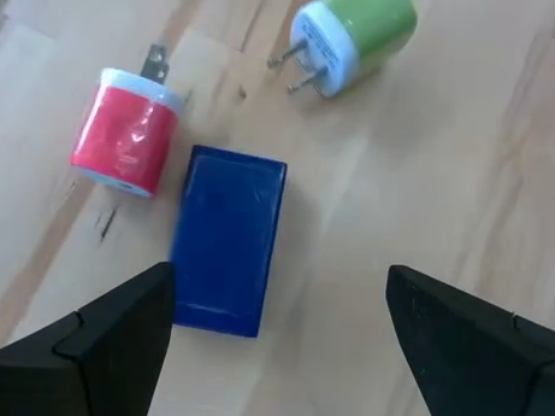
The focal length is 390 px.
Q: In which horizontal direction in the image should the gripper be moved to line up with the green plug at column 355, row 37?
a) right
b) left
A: a)
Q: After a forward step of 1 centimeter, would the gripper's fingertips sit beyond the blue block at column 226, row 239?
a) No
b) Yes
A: a)
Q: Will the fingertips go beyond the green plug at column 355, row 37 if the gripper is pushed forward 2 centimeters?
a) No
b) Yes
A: a)
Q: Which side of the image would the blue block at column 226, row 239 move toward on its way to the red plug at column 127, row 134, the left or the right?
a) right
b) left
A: b)
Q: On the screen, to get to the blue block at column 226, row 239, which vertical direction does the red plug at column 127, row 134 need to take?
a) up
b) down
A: b)
